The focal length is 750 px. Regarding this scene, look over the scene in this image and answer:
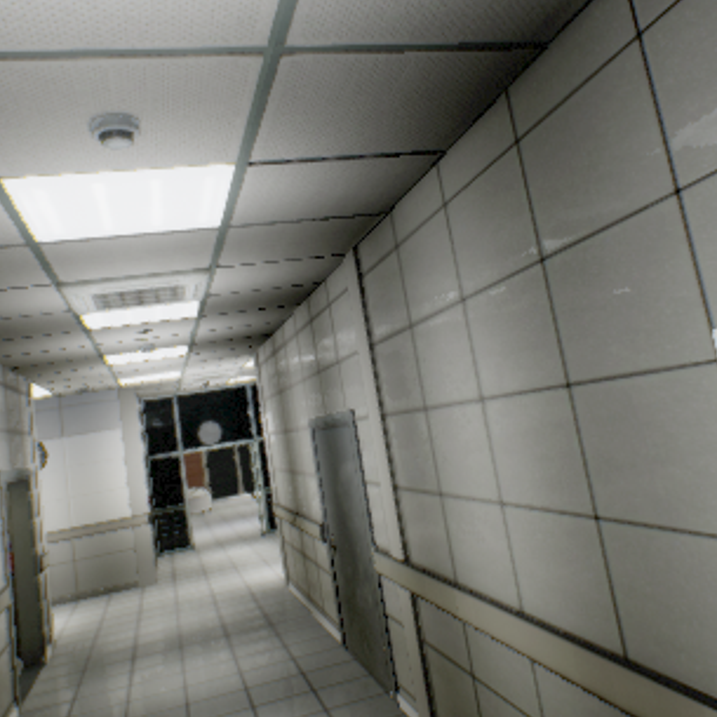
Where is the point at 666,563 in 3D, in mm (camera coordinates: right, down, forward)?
(980, 634, 2448)

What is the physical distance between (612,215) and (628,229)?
0.09m

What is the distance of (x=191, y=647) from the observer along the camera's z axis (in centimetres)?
855

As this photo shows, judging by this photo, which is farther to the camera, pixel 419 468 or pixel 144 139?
pixel 419 468

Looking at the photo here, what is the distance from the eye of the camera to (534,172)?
2.82 metres

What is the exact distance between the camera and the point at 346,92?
269 cm

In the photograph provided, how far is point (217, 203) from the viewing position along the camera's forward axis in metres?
3.76

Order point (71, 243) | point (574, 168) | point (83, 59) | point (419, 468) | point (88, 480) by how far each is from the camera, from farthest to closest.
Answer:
point (88, 480) > point (419, 468) > point (71, 243) > point (574, 168) > point (83, 59)

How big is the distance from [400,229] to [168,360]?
6.59 metres

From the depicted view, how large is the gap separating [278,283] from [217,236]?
1.69 metres

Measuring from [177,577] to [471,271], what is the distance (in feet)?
36.7

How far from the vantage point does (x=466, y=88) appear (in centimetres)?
281

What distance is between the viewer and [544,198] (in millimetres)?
2788

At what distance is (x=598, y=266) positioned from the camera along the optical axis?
2.53 meters

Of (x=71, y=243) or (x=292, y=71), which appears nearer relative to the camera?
(x=292, y=71)

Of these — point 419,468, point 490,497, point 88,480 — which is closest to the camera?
point 490,497

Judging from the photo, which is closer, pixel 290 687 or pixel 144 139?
pixel 144 139

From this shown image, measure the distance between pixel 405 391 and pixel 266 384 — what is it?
5976 millimetres

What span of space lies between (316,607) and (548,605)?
19.8ft

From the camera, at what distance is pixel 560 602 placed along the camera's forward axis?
3.18 m

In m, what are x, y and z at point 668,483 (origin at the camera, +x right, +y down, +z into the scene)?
(0.96, 0.37, 2.37)

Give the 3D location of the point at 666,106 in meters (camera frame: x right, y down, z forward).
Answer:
(0.88, -0.73, 2.07)

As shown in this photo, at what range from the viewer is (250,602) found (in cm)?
1026
